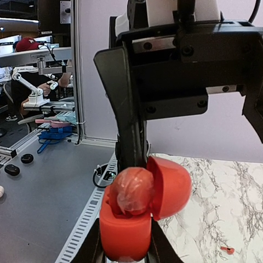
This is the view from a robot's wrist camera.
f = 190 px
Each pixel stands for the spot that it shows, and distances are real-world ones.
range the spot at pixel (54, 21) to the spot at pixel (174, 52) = 827 millimetres.
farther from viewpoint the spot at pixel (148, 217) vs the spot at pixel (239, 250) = The spot at pixel (239, 250).
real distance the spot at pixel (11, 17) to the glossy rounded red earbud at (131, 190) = 5967 millimetres.
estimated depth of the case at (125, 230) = 61 millimetres.
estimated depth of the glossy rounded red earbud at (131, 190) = 71 millimetres.
